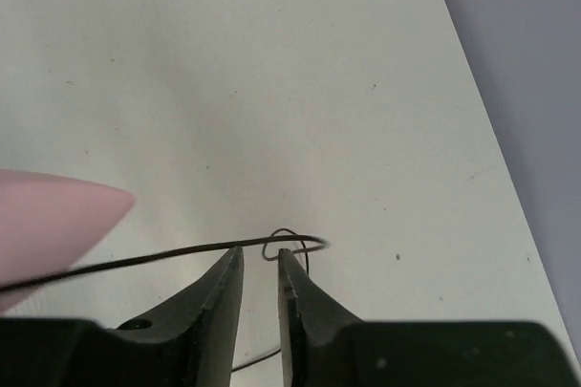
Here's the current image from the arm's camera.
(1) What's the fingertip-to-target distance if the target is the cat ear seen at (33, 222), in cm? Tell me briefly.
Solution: The distance from the fingertips to the cat ear seen at (33, 222) is 7.8 cm.
